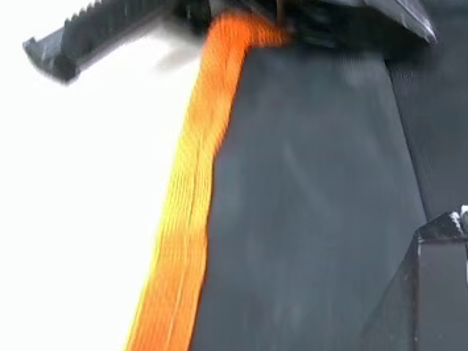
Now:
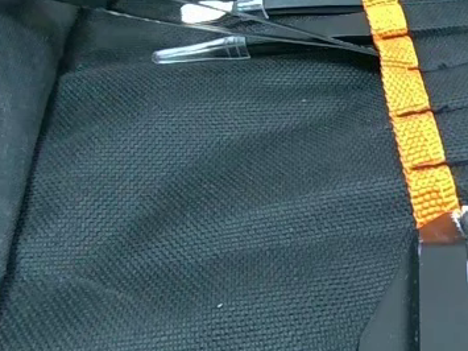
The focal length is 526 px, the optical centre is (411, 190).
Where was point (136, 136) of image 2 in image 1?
out of view
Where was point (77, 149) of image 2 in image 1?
[435, 159]
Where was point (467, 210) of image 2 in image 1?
on the gripper
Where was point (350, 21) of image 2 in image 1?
out of view
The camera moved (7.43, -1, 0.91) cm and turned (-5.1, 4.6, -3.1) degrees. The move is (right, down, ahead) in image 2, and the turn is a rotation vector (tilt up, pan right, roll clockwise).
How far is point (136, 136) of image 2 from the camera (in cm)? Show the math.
In image 1: out of view, so can't triangulate
Estimated depth: about 12.2 cm
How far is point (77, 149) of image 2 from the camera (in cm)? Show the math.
In image 1: (435, 159)
Lens distortion: small
Corrected for the turn = (435, 159) rotated by (5.1, -4.6, 3.1) degrees = (396, 112)
Shift in x = 396 - 77 = 319 px
Pixels from centre = 396 - 411 = -15 px
Depth = (focal length * move right - pixels from centre * move ahead) / shift = (526 * 7.43 - (-15) * 0.91) / 319 = (3908.18 - (-13.65)) / 319 = 3921.83 / 319 = 12.3 cm
